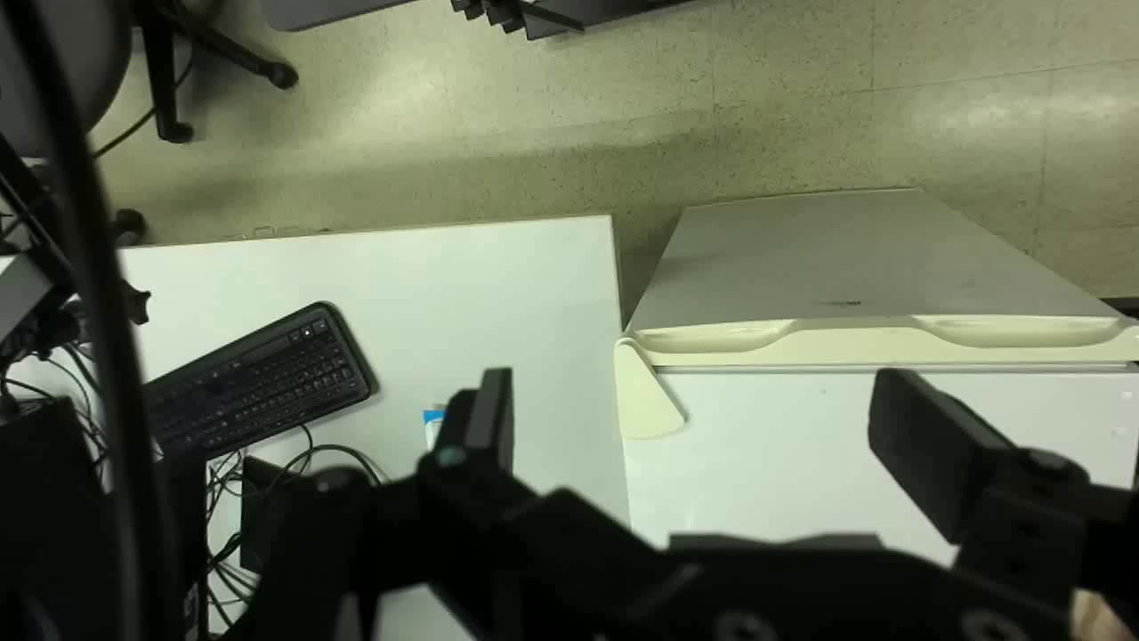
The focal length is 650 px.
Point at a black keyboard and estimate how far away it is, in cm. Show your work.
Pixel: (286, 375)
Endpoints: (233, 342), (276, 433)
Size in the image = √((276 − 233)² + (433 − 342)²) = 101 px
True size ≈ 16.6 cm
Distance = focal length × true size / size in the image = 650 × 16.6 / 101 = 106.8 cm
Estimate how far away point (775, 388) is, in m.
0.665
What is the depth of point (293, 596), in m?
0.083
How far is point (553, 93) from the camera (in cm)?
151.7
